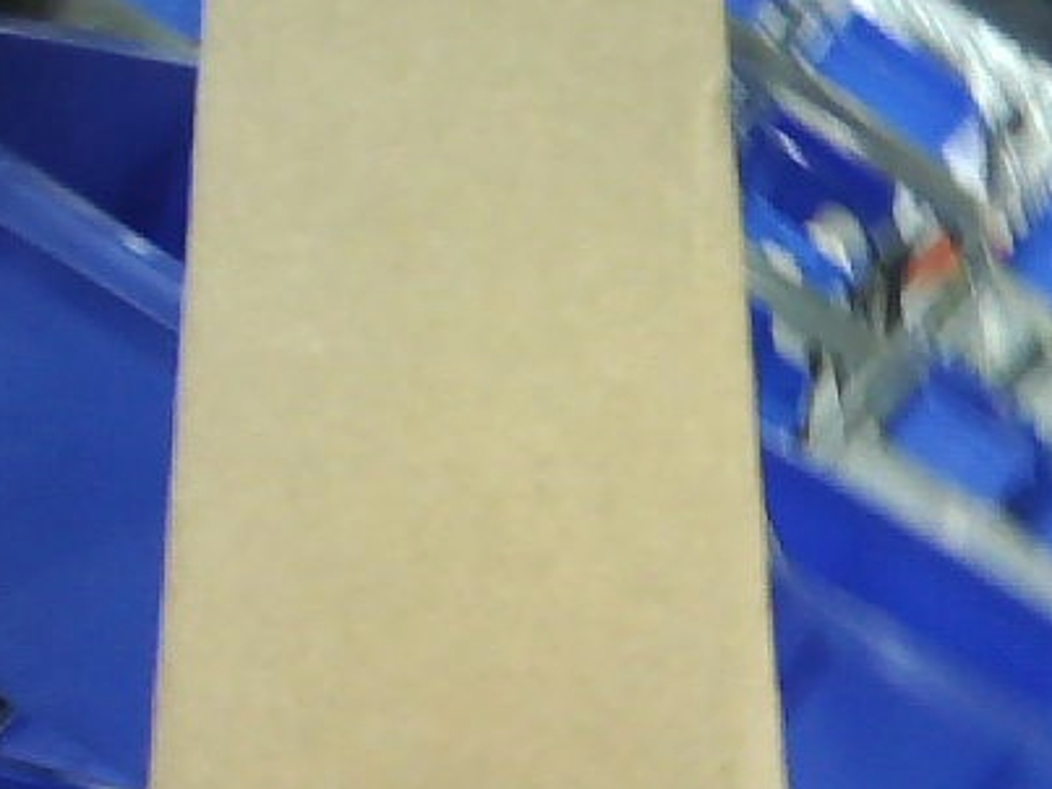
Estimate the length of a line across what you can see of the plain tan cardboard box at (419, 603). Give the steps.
Real span ~ 4.6 cm
Edges: (170, 603), (766, 603)
Span in the image = 766 - 170 = 596 px
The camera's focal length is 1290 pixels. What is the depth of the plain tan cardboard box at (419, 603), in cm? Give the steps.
Distance from the camera = focal length * real span / span in the image = 1290 * 4.6 / 596 = 10.0 cm
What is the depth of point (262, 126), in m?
0.11
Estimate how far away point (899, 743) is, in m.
0.48
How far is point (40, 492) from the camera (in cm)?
41.8
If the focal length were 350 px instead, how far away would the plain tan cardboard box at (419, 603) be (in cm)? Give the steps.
Distance from the camera = focal length * real span / span in the image = 350 * 4.6 / 596 = 2.7 cm
